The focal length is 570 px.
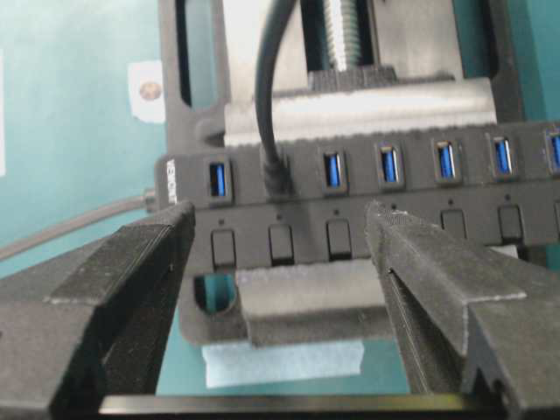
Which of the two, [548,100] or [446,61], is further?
[548,100]

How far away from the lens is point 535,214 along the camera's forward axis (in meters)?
0.204

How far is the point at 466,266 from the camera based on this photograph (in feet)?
0.326

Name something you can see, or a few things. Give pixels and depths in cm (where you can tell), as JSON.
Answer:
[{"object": "hub", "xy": [350, 206], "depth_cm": 20.4}, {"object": "thin dark grey cable", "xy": [272, 52]}]

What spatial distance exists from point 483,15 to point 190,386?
219 millimetres

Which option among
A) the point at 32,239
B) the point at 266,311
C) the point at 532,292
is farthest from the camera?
the point at 32,239

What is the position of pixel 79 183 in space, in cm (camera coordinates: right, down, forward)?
(-9.2, -1.6, 26.4)

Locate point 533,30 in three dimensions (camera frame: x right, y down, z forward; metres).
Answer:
(0.122, -0.089, 0.270)

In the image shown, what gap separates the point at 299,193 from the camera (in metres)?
0.205

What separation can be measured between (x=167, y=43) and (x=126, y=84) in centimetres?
2.8

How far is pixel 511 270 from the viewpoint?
0.097m

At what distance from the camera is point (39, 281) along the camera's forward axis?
9.2 cm

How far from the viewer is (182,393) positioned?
0.251 m

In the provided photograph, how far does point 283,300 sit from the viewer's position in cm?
20.0

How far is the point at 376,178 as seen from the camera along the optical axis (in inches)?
8.08

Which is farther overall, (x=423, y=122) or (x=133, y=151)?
(x=133, y=151)

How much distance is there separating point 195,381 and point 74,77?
153mm

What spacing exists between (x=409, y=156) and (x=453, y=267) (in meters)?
0.113
